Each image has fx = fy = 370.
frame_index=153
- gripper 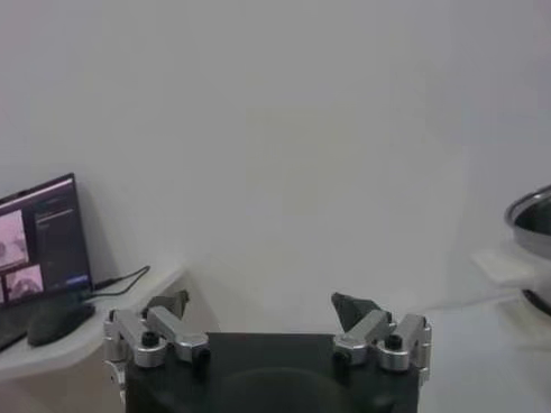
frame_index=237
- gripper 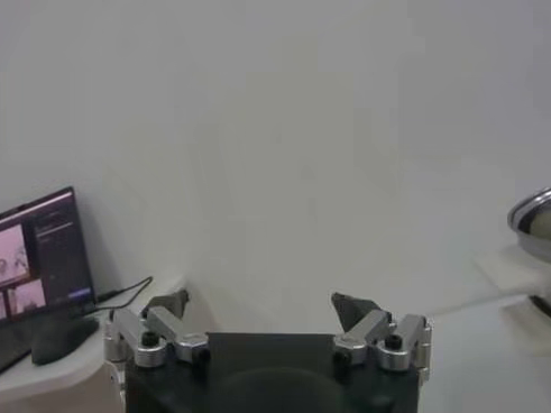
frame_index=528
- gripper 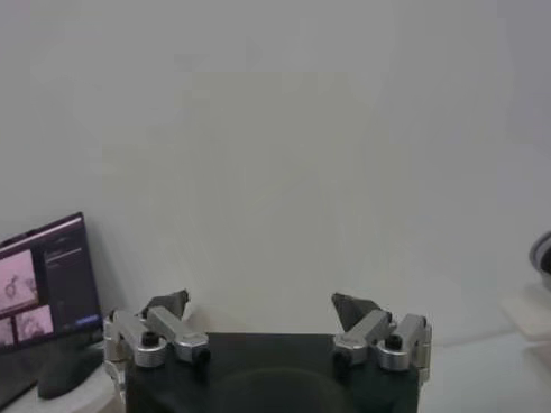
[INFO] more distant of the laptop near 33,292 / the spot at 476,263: laptop near 33,292
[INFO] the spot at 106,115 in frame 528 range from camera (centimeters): 73.6
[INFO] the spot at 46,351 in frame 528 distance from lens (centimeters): 67.6
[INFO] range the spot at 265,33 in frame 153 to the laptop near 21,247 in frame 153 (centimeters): 68.3
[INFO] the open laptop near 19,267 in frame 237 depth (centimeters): 76.8
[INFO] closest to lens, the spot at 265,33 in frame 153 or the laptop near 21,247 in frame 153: spot at 265,33 in frame 153
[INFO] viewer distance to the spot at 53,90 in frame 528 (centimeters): 75.1
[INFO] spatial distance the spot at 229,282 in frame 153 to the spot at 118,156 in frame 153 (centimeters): 34.6
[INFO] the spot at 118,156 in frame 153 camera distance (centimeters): 74.2
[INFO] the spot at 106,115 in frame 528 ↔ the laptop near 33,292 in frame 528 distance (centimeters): 41.7
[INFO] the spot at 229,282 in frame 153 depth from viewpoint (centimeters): 73.8
